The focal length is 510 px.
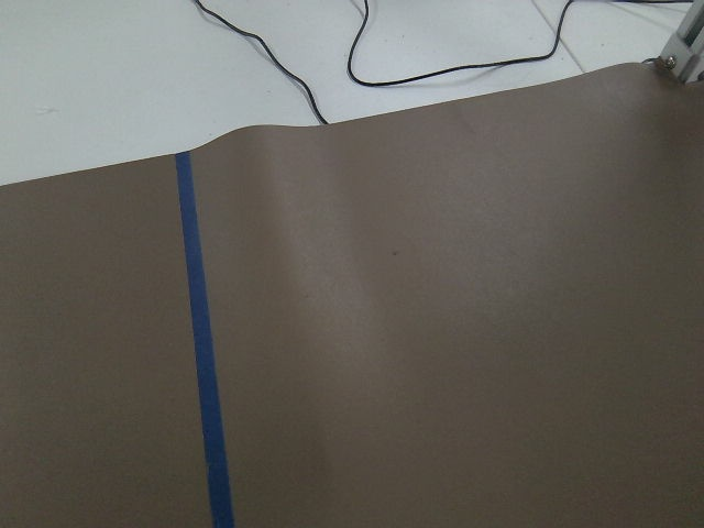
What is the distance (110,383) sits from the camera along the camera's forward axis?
0.273m

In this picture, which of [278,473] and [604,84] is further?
[604,84]

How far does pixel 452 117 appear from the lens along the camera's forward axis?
0.371 meters

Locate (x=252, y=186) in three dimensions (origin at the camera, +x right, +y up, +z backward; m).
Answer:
(-0.066, 0.053, -0.339)

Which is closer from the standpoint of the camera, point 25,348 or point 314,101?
point 25,348

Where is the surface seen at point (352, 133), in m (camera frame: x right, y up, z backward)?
(0.000, 0.095, -0.363)

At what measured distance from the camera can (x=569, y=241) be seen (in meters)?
0.316

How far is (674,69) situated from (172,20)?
20.69 inches

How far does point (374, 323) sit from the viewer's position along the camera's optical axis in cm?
28.9

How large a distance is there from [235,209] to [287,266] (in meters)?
0.056

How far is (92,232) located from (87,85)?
30.7 centimetres

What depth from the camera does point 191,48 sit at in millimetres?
577

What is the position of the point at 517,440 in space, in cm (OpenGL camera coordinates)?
(8.2, -8.6, -25.5)

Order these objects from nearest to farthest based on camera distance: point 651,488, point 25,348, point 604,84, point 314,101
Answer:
point 651,488 < point 25,348 < point 604,84 < point 314,101

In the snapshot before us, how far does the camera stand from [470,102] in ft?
1.240

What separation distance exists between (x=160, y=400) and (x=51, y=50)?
503mm

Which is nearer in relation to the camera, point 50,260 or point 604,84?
point 50,260

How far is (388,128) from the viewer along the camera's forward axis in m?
0.366

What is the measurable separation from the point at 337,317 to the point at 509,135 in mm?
184

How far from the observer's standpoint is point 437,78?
0.551 meters

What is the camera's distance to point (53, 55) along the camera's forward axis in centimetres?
57.2

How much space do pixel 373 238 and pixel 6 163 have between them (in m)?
0.395

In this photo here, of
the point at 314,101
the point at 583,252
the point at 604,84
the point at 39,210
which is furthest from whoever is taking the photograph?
the point at 314,101
